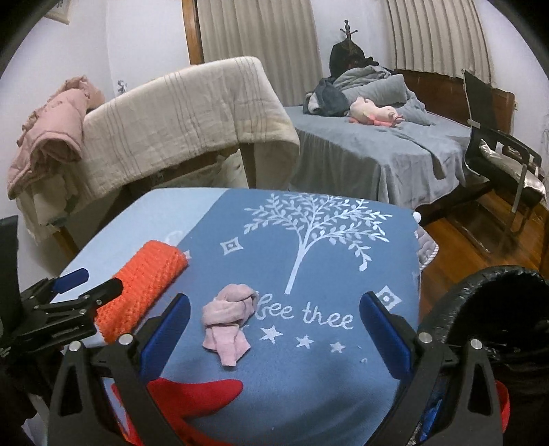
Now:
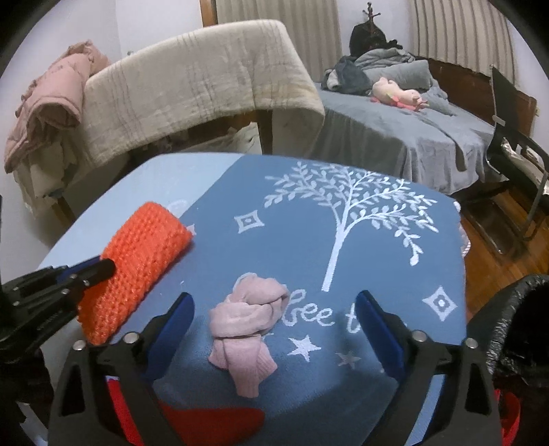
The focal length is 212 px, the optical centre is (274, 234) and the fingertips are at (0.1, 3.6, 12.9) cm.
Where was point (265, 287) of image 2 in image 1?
[239, 289]
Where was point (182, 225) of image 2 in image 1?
[178, 251]
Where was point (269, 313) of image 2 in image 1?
[242, 307]
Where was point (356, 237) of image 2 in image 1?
[315, 252]
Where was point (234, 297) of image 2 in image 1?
[218, 298]
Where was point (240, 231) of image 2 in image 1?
[225, 253]
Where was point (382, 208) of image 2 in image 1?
[340, 227]
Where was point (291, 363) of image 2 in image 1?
[262, 345]
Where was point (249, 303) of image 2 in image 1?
[228, 300]
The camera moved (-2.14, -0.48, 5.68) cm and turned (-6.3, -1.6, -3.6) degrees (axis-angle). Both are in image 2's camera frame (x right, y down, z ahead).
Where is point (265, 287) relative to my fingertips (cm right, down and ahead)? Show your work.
In image 1: (239, 289)
Lens distortion: small
Without the rotation = (239, 289) rotated by (6.3, 1.6, 3.6) degrees = (243, 263)
Disparity in y = 263 - 287 = -24 px
Pixels from centre = 263 - 234 = 29 px
Depth = (focal length · move down - pixels from centre · move ahead) / disparity = (212 · (-0.48) - 29 · 5.68) / (-24) = (-101.76 - 164.72) / (-24) = -266.48 / (-24) = 11.1 cm
Right of the camera = (x - centre x) · depth / focal length = (265 - 274) · 11.1 / 212 = -0.5 cm
Down from the camera = (y - centre y) · depth / focal length = (287 - 234) · 11.1 / 212 = 2.8 cm
From the fingertips = (right, down, depth) - fingertips = (-0.5, 2.8, 11.1) - (0.1, 3.6, 12.9) = (-0.6, -0.8, -1.8) cm
Between the fingers? maybe
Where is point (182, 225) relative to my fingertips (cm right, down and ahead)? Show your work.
In image 1: (178, 251)
Lens distortion: small
Without the rotation = (178, 251) rotated by (6.3, 1.6, 3.6) degrees = (185, 222)
Disparity in x = 185 - 182 = 3 px, too small to triangulate
Depth ≈ 18.1 cm
Right of the camera ≈ -8.5 cm
Down from the camera ≈ -0.8 cm
From the fingertips = (right, down, depth) - fingertips = (-8.5, -0.8, 18.1) - (0.1, 3.6, 12.9) = (-8.6, -4.4, 5.2) cm
Between the fingers? no
